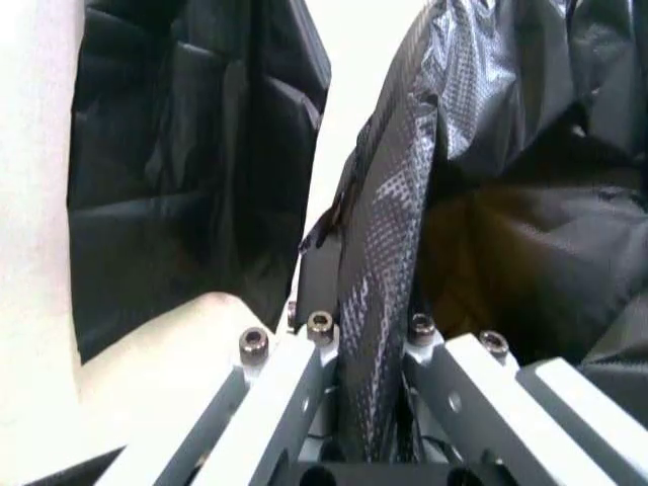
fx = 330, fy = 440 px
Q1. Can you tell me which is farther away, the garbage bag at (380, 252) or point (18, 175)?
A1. Point (18, 175), I'd say.

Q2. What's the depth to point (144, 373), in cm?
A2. I'd estimate 43.1 cm.

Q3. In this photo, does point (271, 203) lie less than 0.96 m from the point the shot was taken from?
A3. yes

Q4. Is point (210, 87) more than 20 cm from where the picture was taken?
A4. yes

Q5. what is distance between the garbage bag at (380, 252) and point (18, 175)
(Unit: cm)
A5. Roughly 35.9 cm.

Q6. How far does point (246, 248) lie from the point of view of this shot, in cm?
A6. The camera is 43.8 cm from point (246, 248).

